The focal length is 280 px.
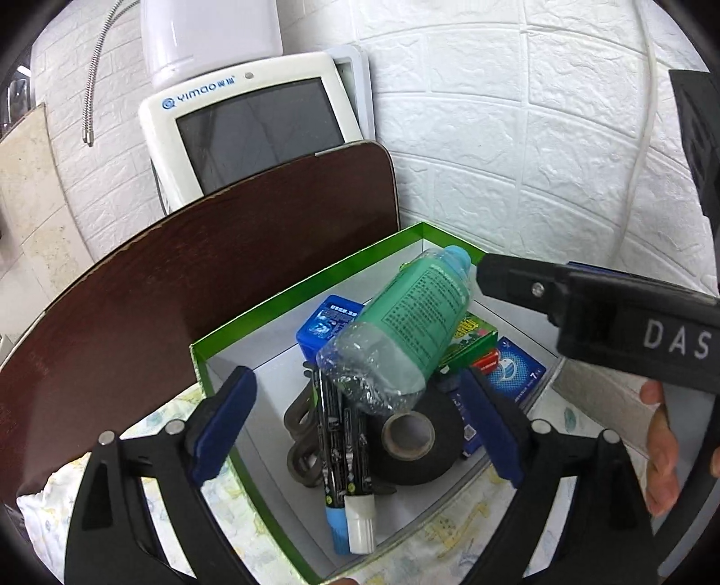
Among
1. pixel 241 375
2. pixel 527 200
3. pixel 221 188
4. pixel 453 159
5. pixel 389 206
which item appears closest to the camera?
pixel 241 375

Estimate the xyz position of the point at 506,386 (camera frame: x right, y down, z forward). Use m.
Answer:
(0.116, 0.073, 0.190)

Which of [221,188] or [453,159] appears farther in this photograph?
[453,159]

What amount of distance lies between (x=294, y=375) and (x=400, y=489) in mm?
139

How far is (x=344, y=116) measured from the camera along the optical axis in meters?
0.255

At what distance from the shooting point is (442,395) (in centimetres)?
16.1

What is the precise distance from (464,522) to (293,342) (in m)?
0.222

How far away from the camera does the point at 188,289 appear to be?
186 mm

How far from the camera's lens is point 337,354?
13.5cm

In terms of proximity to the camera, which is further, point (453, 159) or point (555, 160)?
point (453, 159)

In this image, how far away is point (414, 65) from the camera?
7.75 inches

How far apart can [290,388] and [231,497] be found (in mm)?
116

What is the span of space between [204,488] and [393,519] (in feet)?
0.511

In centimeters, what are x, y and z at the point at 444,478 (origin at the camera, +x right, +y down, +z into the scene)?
(6.0, 13.3, 16.2)

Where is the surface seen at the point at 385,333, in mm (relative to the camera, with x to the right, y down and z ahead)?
(12, 18, 131)

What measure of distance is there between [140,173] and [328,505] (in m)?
0.716

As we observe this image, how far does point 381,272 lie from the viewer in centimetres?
29.4

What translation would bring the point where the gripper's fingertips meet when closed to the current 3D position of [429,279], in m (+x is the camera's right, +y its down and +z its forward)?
(0.040, -0.044, 0.030)

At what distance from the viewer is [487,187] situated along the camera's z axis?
22.7 cm

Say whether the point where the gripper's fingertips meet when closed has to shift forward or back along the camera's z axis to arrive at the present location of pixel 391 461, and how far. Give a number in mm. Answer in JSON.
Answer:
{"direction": "forward", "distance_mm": 25}

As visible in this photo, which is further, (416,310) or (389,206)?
(389,206)

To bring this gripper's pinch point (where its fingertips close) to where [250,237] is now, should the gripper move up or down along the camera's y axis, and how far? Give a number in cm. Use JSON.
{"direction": "up", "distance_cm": 8.0}

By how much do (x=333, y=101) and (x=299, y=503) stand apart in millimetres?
370

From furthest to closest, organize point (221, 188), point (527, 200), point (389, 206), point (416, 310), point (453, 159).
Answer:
point (389, 206), point (453, 159), point (527, 200), point (221, 188), point (416, 310)

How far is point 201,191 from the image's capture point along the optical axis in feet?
0.634

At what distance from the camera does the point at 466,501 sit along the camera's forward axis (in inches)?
5.65

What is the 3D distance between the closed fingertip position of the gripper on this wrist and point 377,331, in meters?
0.019
